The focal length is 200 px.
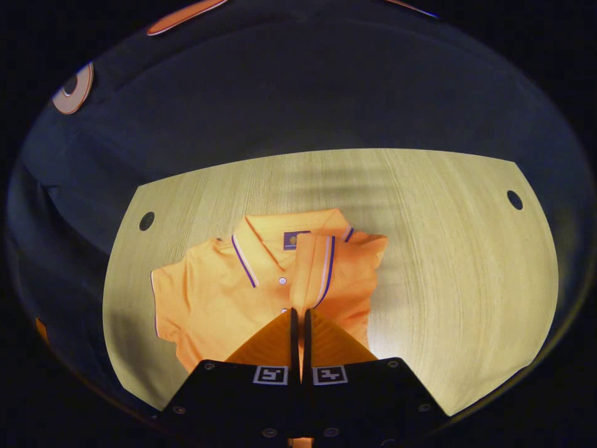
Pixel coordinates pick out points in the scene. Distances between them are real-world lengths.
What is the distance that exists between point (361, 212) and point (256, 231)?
0.170 m

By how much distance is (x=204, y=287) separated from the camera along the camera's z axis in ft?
0.908

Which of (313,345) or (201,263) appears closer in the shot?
(313,345)

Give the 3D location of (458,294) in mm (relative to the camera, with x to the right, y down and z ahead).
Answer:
(235, 115, 206)

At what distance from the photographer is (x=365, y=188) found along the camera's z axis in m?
0.326

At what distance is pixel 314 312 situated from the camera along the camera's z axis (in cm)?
13.4

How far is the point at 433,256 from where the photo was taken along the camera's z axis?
0.246m

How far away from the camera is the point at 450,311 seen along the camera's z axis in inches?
7.78

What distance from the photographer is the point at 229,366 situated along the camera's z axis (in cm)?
6.2

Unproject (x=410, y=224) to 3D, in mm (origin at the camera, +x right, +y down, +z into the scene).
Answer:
(174, 1, 278)

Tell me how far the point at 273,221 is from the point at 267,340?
23.5 centimetres

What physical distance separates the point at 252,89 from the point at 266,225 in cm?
24.6

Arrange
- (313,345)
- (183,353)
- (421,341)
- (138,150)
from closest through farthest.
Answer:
(313,345) → (421,341) → (183,353) → (138,150)

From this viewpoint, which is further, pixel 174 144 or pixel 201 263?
pixel 174 144

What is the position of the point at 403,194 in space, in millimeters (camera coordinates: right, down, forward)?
(179, -58, 306)

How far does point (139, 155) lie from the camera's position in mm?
338

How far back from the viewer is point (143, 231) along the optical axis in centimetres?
37.2

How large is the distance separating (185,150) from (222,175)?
0.363 feet

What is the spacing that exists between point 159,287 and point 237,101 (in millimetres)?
391

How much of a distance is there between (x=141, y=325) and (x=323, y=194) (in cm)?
46.3

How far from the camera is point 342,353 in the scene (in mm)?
83

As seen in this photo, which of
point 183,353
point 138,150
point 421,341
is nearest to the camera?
point 421,341

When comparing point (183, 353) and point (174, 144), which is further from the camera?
point (174, 144)
